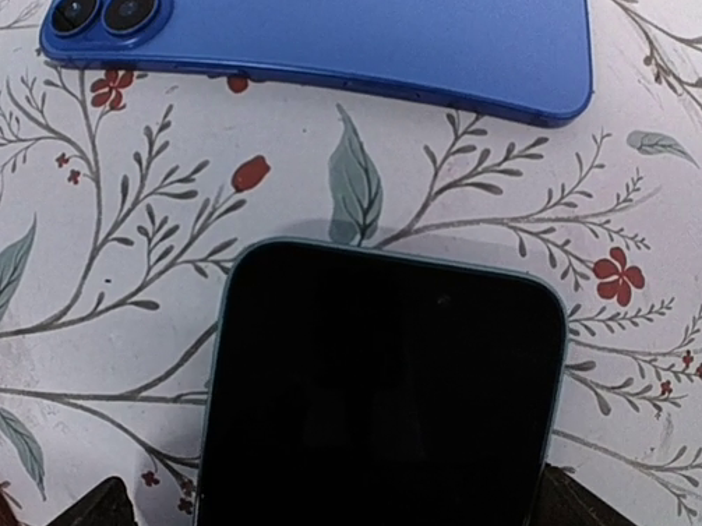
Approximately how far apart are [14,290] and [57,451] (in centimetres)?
4.2

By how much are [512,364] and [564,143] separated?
55mm

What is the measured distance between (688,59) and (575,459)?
0.118m

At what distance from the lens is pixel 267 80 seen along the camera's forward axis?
0.106m

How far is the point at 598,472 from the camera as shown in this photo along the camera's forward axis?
9.7 centimetres

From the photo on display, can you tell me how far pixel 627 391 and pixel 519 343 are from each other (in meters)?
0.036

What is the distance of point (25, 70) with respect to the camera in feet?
0.353

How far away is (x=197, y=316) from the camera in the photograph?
3.96 inches

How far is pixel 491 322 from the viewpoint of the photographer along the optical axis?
0.308 ft

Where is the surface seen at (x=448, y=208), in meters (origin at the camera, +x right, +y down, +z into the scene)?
(0.022, -0.012, 0.104)

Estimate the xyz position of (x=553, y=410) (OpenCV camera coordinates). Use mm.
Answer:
(44, 32, 94)

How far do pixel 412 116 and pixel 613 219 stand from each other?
5.5 cm

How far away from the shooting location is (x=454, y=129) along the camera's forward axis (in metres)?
0.106

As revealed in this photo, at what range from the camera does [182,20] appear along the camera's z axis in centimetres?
10.1

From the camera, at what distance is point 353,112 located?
0.348 ft

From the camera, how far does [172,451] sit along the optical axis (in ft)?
0.319

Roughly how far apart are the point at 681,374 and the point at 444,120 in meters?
0.088

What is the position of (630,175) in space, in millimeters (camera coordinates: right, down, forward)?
(71, -22, 105)
